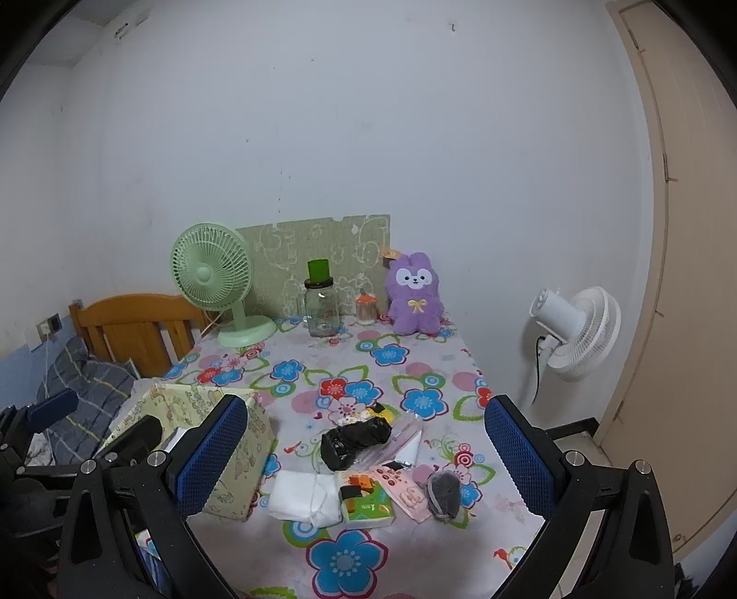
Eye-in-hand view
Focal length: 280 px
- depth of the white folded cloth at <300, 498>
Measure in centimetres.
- Roughly 27.0 cm.
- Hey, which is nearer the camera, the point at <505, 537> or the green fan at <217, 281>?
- The closer one is the point at <505, 537>.
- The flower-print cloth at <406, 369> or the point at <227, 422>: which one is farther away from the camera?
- That's the flower-print cloth at <406, 369>.
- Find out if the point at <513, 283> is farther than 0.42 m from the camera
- yes
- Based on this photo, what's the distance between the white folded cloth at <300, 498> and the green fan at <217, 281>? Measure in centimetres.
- 48.8 cm
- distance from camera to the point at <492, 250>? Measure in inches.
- Depth: 29.7 in.
